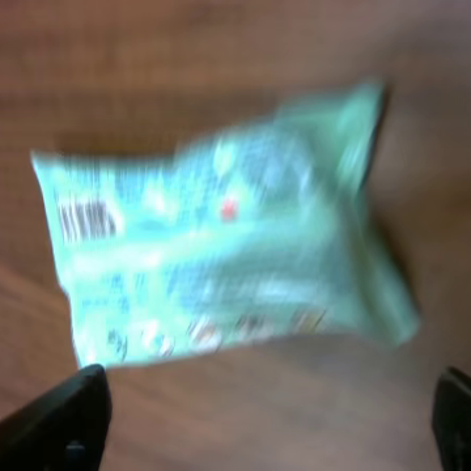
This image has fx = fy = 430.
Which one are the fingertips closer to: the barcode at (85, 216) or the green packet at (219, 253)? Use a full sentence.
Comparing the barcode at (85, 216) with the green packet at (219, 253), the fingertips are nearer to the green packet.
